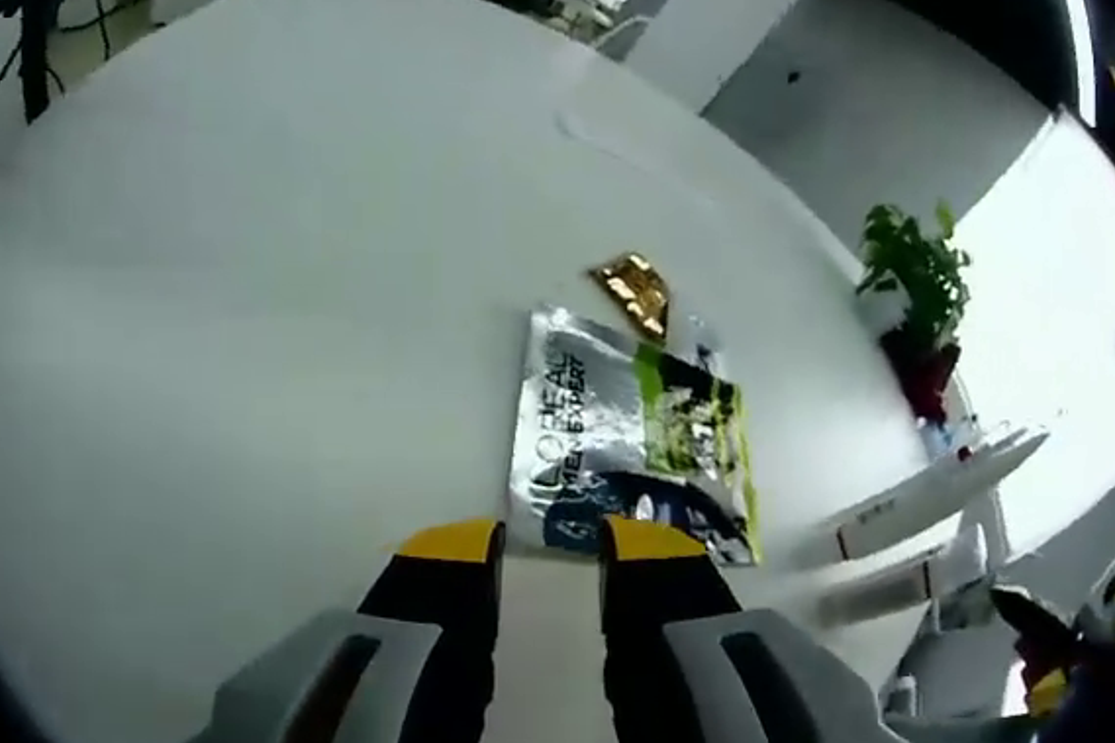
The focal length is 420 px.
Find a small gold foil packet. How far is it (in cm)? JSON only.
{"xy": [631, 281], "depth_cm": 27.1}
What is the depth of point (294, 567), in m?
0.095
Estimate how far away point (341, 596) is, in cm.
9.7
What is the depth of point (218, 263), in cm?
13.3
